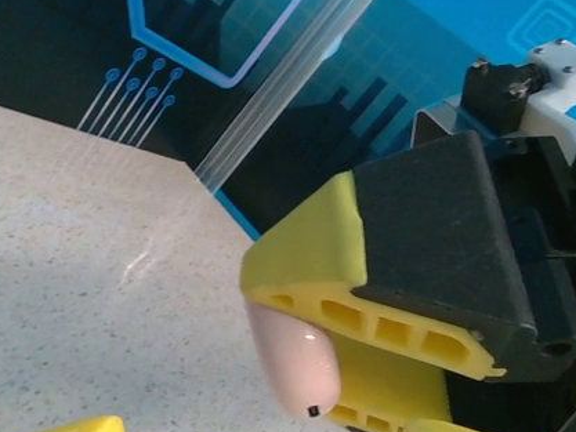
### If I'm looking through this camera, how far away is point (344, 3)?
Somewhere near 83.2 cm.

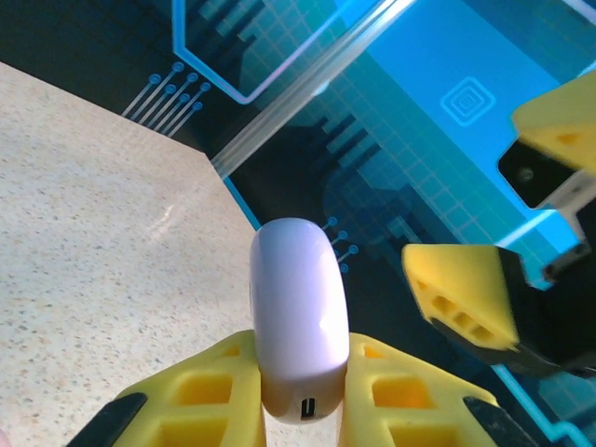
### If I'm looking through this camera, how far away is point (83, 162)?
Somewhere near 43.5 cm.

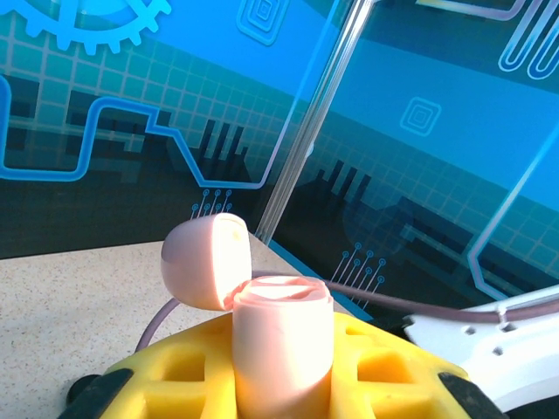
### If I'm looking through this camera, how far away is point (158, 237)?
Somewhere near 76.6 cm.

